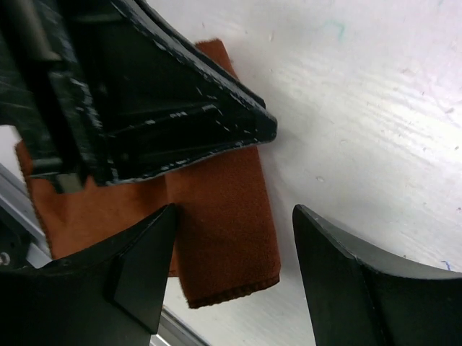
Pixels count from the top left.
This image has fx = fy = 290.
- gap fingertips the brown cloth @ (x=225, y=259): 2.5 centimeters
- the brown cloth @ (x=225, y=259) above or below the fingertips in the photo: below
